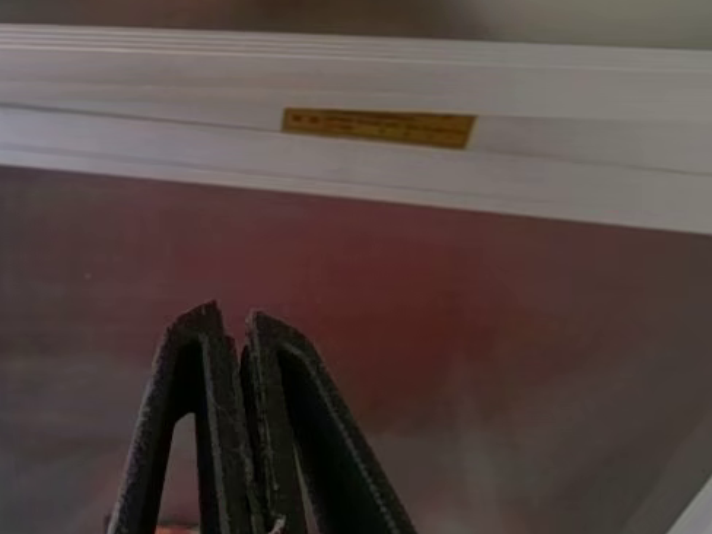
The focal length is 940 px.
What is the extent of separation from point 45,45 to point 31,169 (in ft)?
0.244

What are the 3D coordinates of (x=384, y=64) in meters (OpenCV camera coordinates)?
(0.010, -0.090, 0.446)

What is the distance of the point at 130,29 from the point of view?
1.407 ft

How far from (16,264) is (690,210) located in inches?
13.82

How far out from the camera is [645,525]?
69.7 centimetres

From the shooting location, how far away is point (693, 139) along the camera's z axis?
0.483m

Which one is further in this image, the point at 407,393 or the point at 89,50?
the point at 407,393

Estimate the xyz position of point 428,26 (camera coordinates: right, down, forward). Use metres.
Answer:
(0.028, -0.103, 0.440)

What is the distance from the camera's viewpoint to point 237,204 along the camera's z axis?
0.496 meters

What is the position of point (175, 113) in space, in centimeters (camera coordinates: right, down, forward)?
(-8.7, -7.4, 45.5)

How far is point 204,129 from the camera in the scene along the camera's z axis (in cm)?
46.3

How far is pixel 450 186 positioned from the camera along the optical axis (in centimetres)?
49.2

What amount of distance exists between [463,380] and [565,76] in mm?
204

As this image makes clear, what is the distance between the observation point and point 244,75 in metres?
0.444

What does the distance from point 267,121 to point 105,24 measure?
8.8 cm

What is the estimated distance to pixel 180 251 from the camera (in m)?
0.516

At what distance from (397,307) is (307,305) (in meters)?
0.050

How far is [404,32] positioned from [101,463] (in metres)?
0.366

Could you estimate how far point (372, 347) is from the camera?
57.1 centimetres
